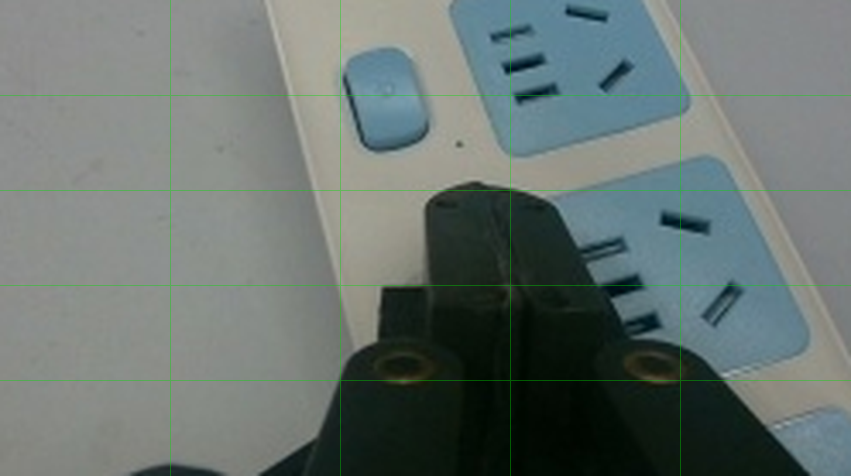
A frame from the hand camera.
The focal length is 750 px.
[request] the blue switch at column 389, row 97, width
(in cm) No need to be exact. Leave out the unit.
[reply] 1
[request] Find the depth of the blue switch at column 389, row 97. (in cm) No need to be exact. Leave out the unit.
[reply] 12
